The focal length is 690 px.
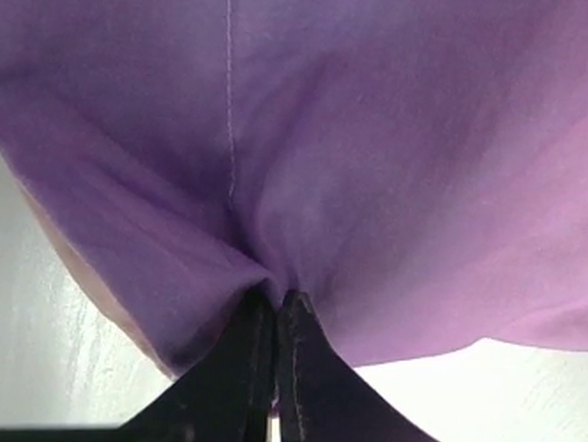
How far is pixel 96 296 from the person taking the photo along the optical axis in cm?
14.8

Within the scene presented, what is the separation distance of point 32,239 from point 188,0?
0.06 metres

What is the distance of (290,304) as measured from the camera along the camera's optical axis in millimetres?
134

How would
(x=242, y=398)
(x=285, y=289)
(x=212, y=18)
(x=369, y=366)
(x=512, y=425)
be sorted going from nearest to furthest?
(x=242, y=398)
(x=212, y=18)
(x=285, y=289)
(x=369, y=366)
(x=512, y=425)

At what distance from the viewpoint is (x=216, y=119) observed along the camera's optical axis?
0.12 meters

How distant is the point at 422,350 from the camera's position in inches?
6.65

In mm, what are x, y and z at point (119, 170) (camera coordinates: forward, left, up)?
(125, 32, 9)

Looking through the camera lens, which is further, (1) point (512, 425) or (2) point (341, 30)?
(1) point (512, 425)

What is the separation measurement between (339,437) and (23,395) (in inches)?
5.12

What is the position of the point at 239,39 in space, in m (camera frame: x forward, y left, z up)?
(0.118, 0.009, 0.031)

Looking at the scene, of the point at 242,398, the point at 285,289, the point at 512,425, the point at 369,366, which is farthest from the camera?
the point at 512,425

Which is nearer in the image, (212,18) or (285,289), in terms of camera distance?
(212,18)

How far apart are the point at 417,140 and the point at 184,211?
0.150 feet

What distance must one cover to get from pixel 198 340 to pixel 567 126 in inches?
3.20

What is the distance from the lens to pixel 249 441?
0.236 ft

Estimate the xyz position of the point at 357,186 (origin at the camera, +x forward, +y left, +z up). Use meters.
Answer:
(0.133, -0.012, 0.007)

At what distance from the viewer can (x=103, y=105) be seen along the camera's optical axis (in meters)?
0.12

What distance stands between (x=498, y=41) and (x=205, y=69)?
0.171ft

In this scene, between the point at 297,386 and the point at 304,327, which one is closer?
the point at 297,386

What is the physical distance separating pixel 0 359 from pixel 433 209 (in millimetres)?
111

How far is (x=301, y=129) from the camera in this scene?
127 millimetres

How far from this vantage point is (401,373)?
186 mm

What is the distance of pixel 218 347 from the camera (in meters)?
0.11
